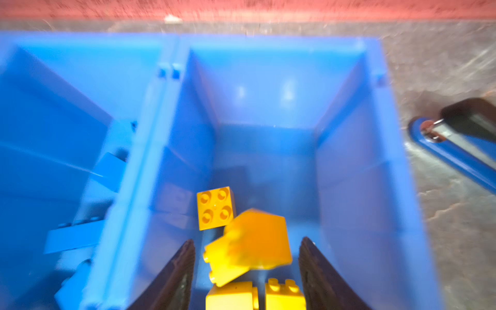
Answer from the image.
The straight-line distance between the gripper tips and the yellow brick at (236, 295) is 3.1 inches.
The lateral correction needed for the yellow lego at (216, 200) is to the left.
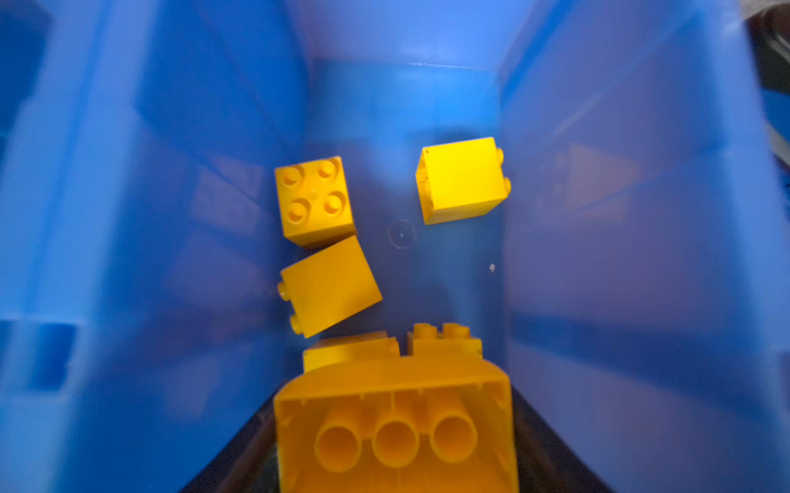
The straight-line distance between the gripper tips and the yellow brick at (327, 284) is 2.1 inches.
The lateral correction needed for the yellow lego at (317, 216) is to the left.
